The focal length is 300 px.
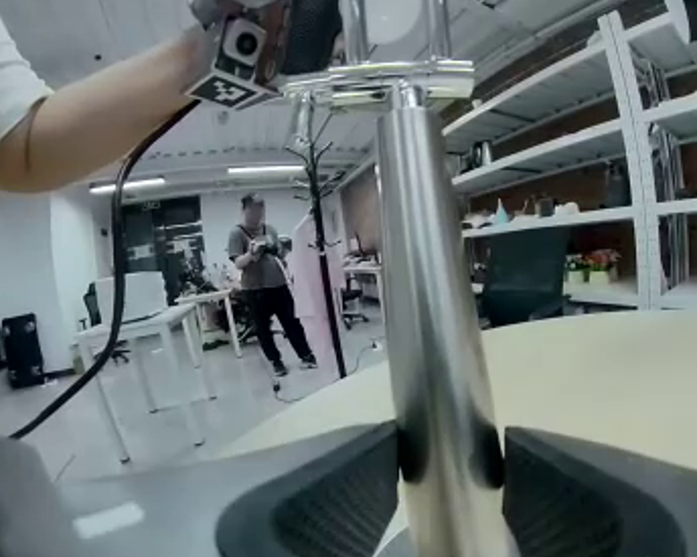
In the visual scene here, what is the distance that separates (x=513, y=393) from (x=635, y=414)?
5.50 inches

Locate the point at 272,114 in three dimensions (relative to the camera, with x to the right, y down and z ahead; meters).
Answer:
(-1.016, -1.983, 3.666)

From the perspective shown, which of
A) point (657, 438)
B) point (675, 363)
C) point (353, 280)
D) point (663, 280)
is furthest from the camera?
point (353, 280)

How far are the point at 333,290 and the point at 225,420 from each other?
116.5 centimetres

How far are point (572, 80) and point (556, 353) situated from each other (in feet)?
5.41

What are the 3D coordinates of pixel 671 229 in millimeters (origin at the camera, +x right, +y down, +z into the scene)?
(1500, -252, 916)

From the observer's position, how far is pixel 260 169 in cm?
459.9

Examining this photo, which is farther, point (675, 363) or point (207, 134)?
point (207, 134)

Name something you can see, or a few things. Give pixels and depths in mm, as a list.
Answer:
- upright stem (442, 458): 78 mm

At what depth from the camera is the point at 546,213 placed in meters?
1.43

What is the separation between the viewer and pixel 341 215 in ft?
18.04

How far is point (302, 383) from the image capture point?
2.52 metres

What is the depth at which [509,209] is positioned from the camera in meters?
2.26

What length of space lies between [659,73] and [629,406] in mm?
1882

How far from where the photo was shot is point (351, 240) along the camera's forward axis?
542.1cm

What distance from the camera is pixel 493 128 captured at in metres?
1.97

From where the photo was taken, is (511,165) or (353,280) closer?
(511,165)

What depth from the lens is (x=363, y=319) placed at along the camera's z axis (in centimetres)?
405.6
